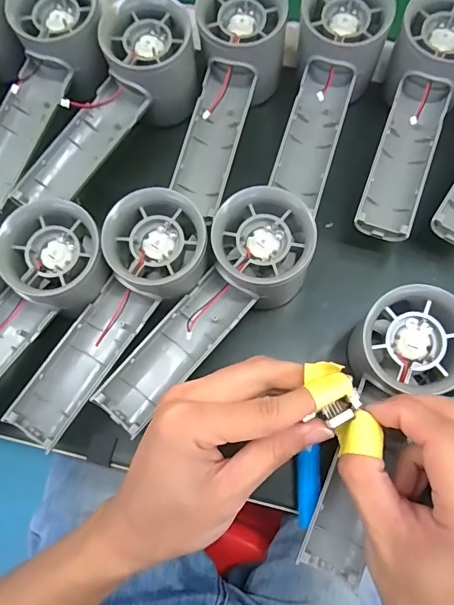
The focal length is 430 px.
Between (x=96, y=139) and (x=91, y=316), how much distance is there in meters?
0.122

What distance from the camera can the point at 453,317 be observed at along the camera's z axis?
0.221m

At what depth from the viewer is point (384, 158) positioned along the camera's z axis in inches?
11.39

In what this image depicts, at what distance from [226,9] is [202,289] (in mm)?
184

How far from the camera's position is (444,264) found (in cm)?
29.0

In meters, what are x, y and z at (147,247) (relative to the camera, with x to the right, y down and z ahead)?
(-0.046, -0.031, 0.256)

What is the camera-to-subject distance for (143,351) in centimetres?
25.6

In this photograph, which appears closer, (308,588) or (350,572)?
(350,572)

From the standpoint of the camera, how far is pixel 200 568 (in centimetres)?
42.8

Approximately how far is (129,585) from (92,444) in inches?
8.92

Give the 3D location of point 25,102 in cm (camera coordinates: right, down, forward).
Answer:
(-13.6, -13.5, 31.2)

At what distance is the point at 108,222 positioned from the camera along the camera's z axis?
0.251m

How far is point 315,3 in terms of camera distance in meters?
0.292

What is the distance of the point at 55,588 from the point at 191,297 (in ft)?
0.575

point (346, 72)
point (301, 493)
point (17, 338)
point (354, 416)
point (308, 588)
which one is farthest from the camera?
point (308, 588)

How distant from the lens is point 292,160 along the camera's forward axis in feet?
0.956

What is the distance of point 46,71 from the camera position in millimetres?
308

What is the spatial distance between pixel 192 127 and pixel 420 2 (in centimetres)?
16.0

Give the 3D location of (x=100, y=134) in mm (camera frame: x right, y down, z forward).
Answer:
(-84, -111, 303)

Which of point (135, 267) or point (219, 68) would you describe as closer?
point (135, 267)

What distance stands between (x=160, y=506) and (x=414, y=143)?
270 millimetres

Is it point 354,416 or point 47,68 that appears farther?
point 47,68

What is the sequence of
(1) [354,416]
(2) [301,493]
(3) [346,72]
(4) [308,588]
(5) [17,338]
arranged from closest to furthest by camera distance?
(1) [354,416] < (2) [301,493] < (5) [17,338] < (3) [346,72] < (4) [308,588]
